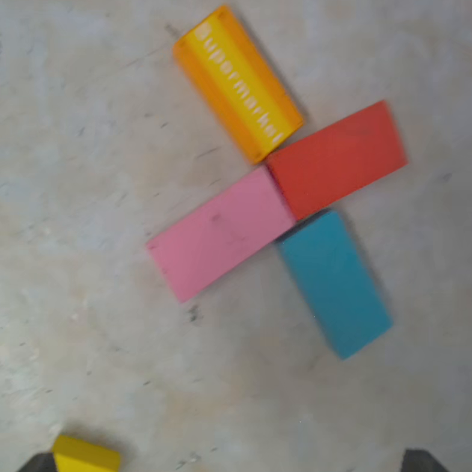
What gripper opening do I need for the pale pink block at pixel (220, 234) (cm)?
~2.8cm.
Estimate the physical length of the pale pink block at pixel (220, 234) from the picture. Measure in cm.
~5.9cm.
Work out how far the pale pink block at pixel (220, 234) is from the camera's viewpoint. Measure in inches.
~6.7in.
